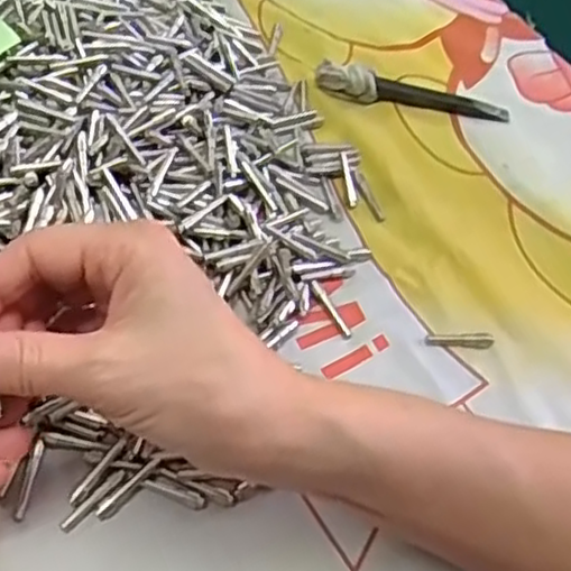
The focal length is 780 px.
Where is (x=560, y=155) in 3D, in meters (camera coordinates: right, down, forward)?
(0.145, -0.071, 0.432)

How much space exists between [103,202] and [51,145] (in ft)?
0.119

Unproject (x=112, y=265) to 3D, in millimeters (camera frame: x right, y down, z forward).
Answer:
(-55, -6, 244)

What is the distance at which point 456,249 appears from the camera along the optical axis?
38.0 cm

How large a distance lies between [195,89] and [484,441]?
9.05 inches

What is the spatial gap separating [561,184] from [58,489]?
11.32 inches

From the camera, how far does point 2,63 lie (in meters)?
0.357

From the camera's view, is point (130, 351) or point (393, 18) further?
point (393, 18)

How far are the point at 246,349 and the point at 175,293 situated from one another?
27 millimetres

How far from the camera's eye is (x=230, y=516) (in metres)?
0.302

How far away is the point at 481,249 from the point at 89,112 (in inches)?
7.71

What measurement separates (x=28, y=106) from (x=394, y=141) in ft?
0.614

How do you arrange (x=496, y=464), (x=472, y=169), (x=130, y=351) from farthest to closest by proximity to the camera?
(x=472, y=169) → (x=496, y=464) → (x=130, y=351)

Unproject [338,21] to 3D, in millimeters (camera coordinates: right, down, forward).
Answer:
(31, -157, 459)

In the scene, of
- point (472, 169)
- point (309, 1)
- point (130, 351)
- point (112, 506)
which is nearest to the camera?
point (130, 351)

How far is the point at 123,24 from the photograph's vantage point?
39.2cm

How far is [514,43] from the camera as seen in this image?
0.472m

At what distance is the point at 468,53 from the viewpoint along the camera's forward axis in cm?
46.2

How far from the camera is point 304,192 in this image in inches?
15.10

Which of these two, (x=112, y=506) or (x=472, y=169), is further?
(x=472, y=169)

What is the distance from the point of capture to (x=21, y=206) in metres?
0.320

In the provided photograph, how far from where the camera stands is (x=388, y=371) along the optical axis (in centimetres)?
34.5

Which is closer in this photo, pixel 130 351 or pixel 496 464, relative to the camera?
pixel 130 351
